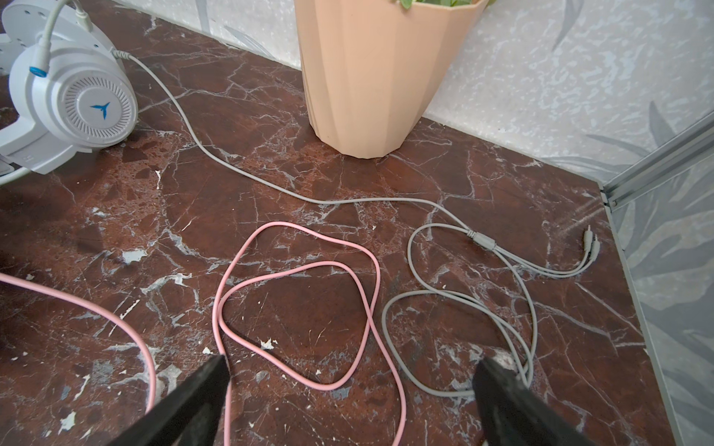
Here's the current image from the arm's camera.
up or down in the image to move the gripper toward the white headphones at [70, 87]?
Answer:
up
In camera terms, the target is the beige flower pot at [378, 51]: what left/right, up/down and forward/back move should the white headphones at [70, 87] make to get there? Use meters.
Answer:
right: 0.287 m, up: 0.024 m and back: 0.011 m
